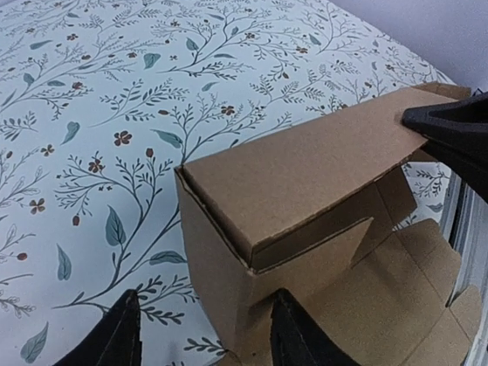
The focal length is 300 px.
Which way, and how far, should the hand shift sideways to be centered on the box near (294,209)? A rough figure will do.
3 centimetres right
How far above or below the gripper's pointing line does the box near (294,209) sit in the in-hand camera? A rough figure will do.
3 centimetres up
What is the distance between the camera and the box near (294,209)? A rough figure will do.
about 9 centimetres
